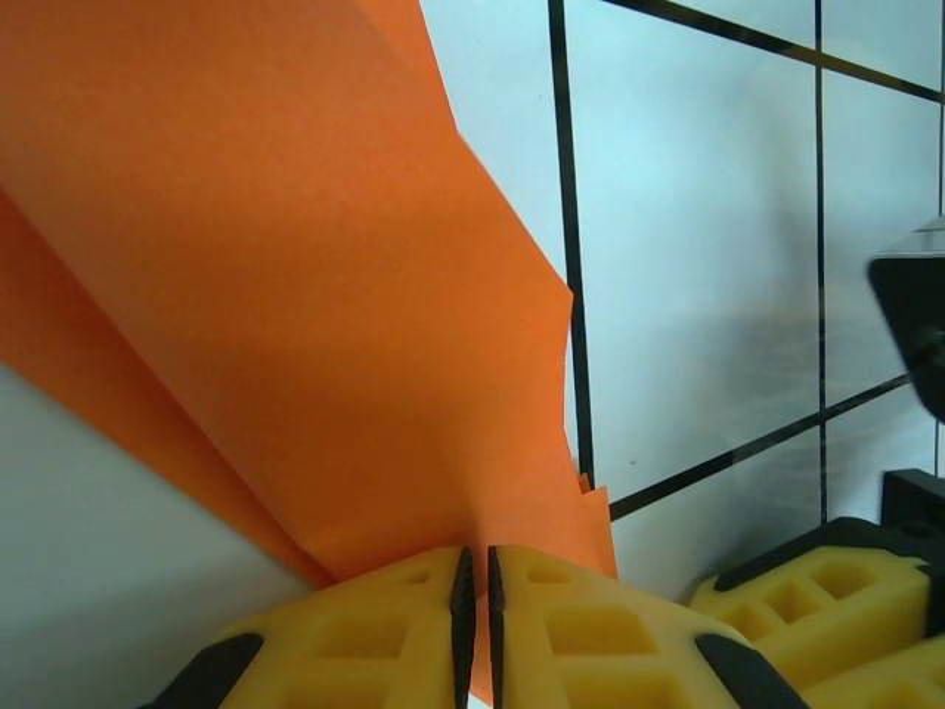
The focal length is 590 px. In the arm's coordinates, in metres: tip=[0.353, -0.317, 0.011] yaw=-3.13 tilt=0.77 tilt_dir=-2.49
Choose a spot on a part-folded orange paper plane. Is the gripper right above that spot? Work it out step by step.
Part-folded orange paper plane: pixel (270, 276)
Spot straight below the gripper: (478, 570)
Error right in the image ≈ -0.034 m
Error up in the image ≈ 0.044 m
Image right, in the arm's axes = (cos(yaw), sin(yaw)) = (cos(-3.13), sin(-3.13)) = (-1.000, -0.012)
Image up, in the arm's axes = (-sin(yaw), cos(yaw)) = (0.012, -1.000)
Move = error right * image right + error up * image up = -0.034 * (-1.000, -0.012) + 0.044 * (0.012, -1.000) = (0.035, -0.044) m
New position = tip + move = (0.353, -0.317) + (0.035, -0.044) = (0.388, -0.361) m
Length of the move = sqrt(0.035^2 + (-0.044)^2) = 0.056 m
Lined up (within 0.02 m)? 0.056 >= 0.02, so no
